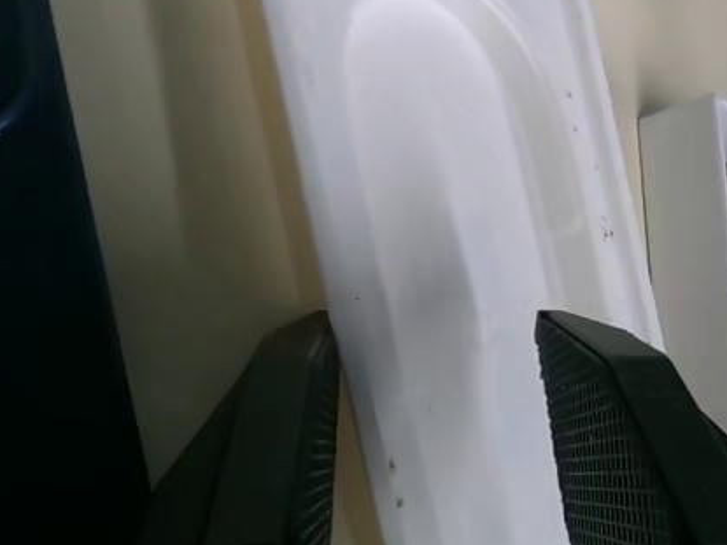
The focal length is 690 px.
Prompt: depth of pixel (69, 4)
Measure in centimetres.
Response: ~9.0 cm

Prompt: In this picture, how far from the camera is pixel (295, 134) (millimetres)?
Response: ~108 mm

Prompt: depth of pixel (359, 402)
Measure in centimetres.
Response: ~9.9 cm

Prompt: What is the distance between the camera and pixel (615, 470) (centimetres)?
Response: ~7.1 cm

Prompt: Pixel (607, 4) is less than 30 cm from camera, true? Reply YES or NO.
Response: YES

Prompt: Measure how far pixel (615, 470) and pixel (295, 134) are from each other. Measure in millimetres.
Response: ~67 mm

